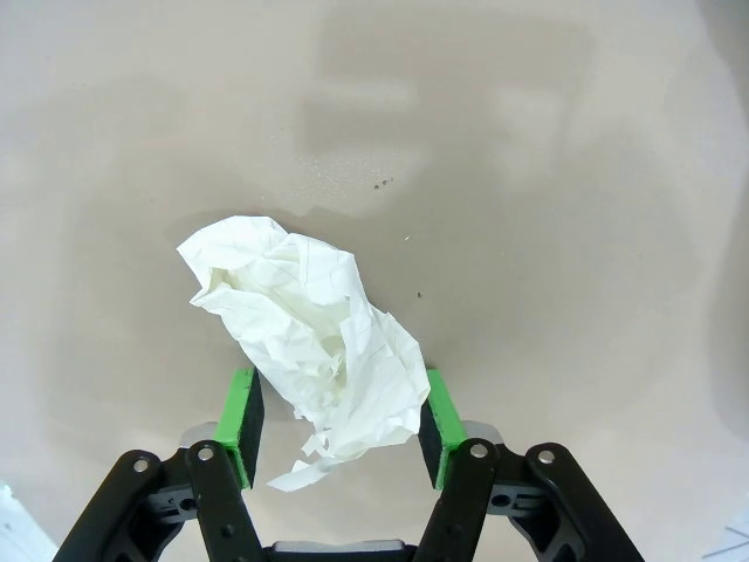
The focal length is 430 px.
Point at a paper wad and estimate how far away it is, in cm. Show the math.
Location: (284, 292)
Edges: (258, 217), (361, 454)
Apparent span = √((361 − 258)² + (454 − 217)²) = 258 px
Physical span ≈ 7.9 cm
Distance = focal length × physical span ÷ apparent span = 430 × 7.9 ÷ 258 = 13.2 cm
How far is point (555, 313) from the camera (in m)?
0.132
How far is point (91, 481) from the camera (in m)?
0.211
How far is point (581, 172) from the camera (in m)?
0.113
